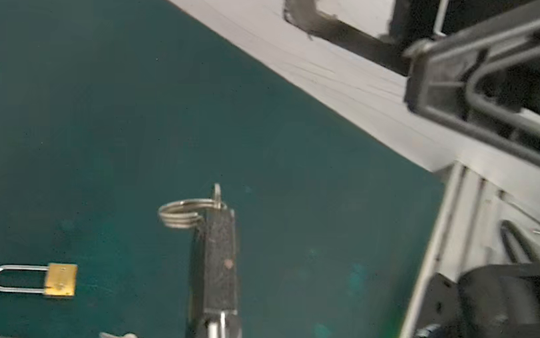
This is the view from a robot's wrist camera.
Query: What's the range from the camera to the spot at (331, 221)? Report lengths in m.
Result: 0.566 m
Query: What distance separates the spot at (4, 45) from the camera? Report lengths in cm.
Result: 53.9 cm
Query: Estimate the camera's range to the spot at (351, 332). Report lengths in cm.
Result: 48.7 cm
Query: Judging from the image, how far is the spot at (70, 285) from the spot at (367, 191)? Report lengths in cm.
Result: 38.9 cm
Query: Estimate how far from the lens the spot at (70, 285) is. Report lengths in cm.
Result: 39.4 cm
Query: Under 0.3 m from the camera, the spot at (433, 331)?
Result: no
